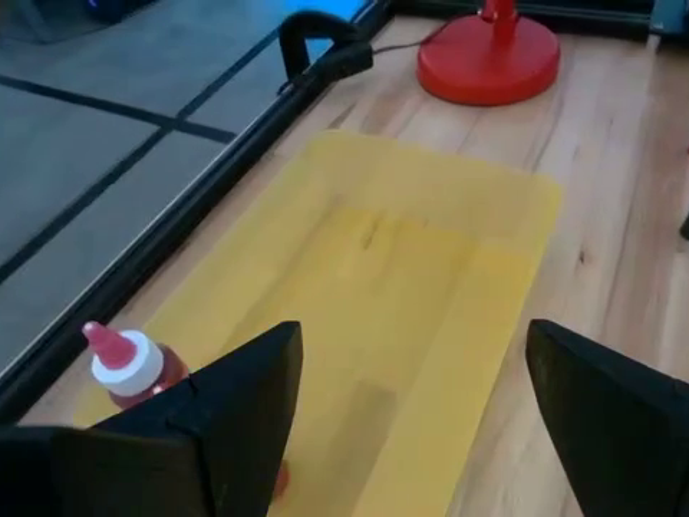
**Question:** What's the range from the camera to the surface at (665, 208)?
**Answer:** 338 millimeters from the camera.

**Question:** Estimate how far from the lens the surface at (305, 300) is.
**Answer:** Close to 338 millimeters.

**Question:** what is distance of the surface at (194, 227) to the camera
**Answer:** Close to 406 millimeters.

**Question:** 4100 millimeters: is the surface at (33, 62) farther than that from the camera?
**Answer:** No

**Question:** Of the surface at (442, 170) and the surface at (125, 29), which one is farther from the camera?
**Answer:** The surface at (125, 29), by depth.

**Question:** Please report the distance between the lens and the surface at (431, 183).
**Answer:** Approximately 346 millimeters.

